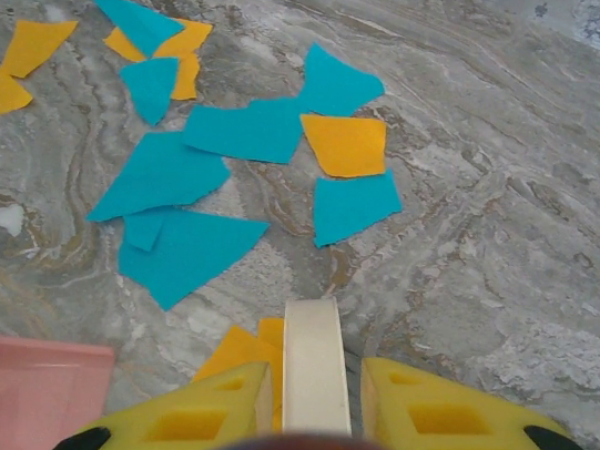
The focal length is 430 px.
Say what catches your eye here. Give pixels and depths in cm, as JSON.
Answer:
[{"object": "dustpan", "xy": [21, 395], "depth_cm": 21.5}]

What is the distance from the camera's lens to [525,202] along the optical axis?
0.319 m

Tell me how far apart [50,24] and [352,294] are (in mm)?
305

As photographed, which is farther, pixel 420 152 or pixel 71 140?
pixel 420 152

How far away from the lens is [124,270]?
0.250 metres

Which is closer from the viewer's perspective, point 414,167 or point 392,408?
point 392,408

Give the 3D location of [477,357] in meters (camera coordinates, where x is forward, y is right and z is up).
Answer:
(0.257, 0.106, -0.079)

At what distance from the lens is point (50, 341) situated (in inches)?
8.94

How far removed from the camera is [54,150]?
0.922 feet

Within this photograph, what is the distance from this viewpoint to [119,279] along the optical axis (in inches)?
9.75

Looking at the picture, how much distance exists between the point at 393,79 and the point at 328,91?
62mm

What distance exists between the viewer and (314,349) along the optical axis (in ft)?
0.304

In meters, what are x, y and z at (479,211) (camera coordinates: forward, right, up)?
(0.309, 0.130, 0.010)

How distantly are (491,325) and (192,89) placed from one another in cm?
26.4

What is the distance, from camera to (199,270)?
25.6cm

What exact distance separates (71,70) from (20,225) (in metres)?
0.128

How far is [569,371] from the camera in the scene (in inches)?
10.26

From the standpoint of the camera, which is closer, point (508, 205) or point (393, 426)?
point (393, 426)
